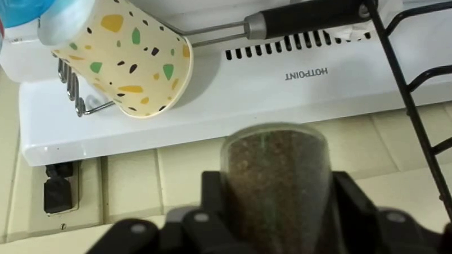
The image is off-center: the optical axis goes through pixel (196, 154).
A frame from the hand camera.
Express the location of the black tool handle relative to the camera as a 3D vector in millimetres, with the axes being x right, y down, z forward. (131, -138, 395)
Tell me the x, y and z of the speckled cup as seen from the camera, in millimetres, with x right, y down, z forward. (-57, -79, 312)
